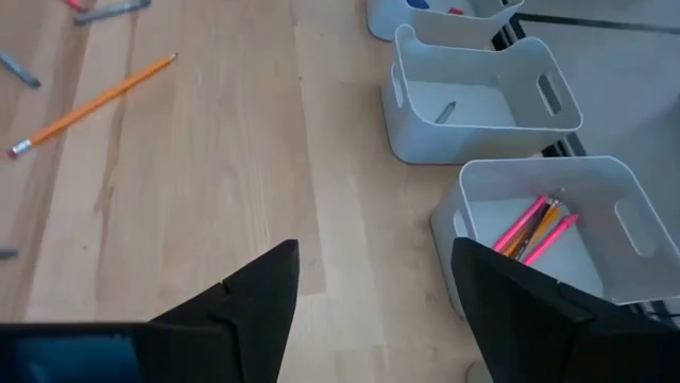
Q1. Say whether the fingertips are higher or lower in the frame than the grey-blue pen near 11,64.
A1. lower

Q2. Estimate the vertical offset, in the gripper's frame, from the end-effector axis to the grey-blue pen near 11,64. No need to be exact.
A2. up 56 mm

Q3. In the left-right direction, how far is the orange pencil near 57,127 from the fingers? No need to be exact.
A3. left 283 mm

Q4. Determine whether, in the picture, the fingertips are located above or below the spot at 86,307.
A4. above

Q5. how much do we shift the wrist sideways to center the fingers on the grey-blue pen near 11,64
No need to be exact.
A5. left 343 mm

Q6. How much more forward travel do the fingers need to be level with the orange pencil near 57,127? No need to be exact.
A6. approximately 231 mm

